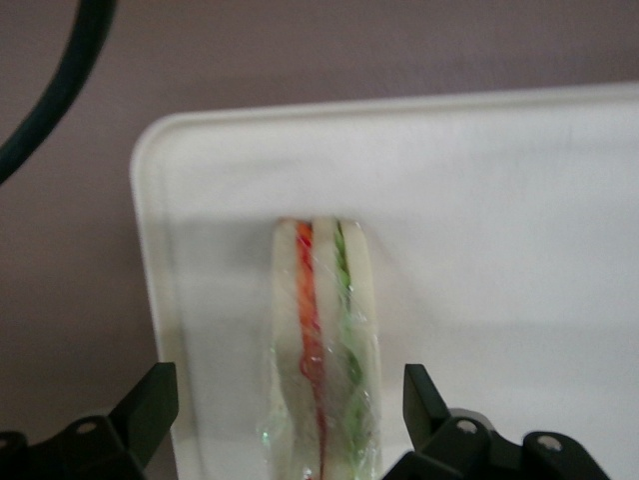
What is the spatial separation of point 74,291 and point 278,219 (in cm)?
14.4

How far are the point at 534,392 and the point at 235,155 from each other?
0.222 meters

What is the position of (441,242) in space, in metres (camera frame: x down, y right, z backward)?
(-0.002, 0.066, -0.215)

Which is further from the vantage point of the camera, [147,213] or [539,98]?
[147,213]

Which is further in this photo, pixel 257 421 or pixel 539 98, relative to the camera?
pixel 257 421

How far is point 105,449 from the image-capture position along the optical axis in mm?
94

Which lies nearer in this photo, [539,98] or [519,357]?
[539,98]

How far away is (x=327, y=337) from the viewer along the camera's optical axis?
17.0 centimetres

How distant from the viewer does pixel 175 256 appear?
0.761ft

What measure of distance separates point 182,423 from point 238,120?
196mm

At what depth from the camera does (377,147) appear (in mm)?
207

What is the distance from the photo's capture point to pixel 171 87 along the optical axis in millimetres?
213

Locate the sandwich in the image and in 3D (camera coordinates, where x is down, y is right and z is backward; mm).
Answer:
[324,350], at (46, 1, -169)

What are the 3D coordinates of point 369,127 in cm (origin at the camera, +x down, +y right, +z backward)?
(-6.2, 2.5, -20.6)

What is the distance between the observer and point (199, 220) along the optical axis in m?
0.226

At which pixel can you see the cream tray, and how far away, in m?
(500, 200), 0.207 m

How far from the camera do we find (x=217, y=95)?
211 millimetres

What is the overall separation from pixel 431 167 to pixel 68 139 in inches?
8.23

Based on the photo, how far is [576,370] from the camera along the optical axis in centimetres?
22.3
